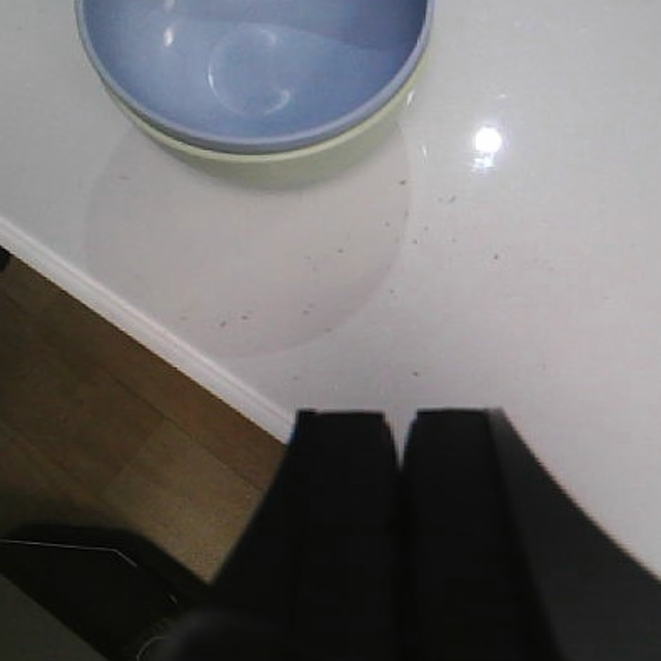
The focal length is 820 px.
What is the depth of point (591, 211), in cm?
35.6
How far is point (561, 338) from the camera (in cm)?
33.1
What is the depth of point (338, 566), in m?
0.080
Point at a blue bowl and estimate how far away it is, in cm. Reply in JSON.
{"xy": [254, 2], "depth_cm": 37.2}
